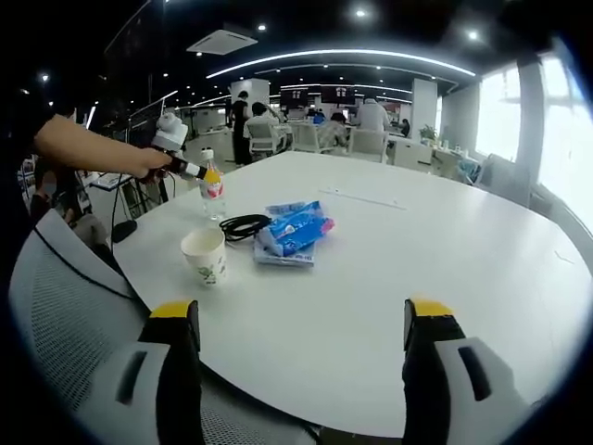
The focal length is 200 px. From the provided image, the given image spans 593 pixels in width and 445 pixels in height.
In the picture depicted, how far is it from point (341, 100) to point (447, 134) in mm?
3852

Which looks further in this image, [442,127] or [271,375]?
[442,127]

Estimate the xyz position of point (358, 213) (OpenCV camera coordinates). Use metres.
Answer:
(0.156, -0.013, 0.509)

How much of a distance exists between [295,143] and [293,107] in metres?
1.149

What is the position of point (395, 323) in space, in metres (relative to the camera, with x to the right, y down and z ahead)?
(0.134, 0.147, 0.224)

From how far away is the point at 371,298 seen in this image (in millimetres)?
269

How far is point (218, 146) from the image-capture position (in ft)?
14.909

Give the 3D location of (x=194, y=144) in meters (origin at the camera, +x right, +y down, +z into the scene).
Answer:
(-3.133, -2.207, 4.879)

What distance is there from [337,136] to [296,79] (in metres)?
4.331

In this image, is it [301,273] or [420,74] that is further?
[420,74]

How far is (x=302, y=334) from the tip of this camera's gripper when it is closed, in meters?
0.132

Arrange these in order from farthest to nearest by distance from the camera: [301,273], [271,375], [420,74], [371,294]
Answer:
[420,74] → [301,273] → [371,294] → [271,375]

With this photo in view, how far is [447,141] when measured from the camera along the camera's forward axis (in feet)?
8.339

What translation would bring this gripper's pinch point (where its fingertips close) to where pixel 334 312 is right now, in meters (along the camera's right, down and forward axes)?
(0.038, 0.077, 0.122)

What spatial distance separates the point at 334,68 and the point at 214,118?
396.8cm

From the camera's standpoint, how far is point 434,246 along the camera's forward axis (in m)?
0.371

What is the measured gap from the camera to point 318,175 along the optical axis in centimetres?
79.8

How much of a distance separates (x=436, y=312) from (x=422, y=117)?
6.109m

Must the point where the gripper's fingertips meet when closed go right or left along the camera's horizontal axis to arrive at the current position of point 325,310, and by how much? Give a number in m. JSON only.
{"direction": "right", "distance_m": 0.025}

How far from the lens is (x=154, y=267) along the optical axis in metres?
0.308

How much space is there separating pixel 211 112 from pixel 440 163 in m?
6.186

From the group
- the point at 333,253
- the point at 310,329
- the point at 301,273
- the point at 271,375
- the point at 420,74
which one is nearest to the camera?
the point at 271,375

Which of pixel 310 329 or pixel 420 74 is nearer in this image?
pixel 310 329

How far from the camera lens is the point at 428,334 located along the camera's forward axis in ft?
0.206

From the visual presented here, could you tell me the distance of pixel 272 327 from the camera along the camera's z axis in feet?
0.750

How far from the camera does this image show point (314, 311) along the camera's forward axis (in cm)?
25.4

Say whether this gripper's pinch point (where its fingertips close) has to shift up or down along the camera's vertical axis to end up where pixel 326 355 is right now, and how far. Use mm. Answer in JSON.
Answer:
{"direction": "down", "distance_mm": 109}
